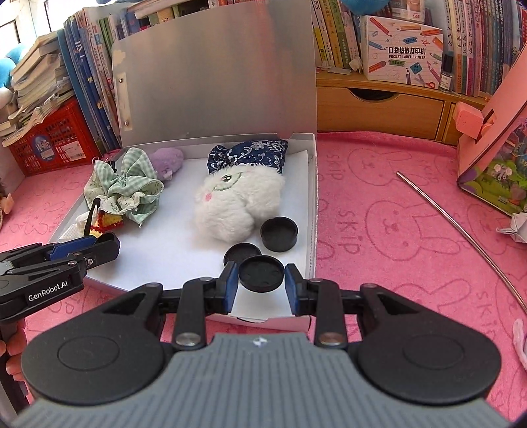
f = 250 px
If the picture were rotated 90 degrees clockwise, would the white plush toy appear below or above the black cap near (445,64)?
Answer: above
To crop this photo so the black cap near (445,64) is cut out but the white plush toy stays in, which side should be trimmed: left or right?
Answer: right
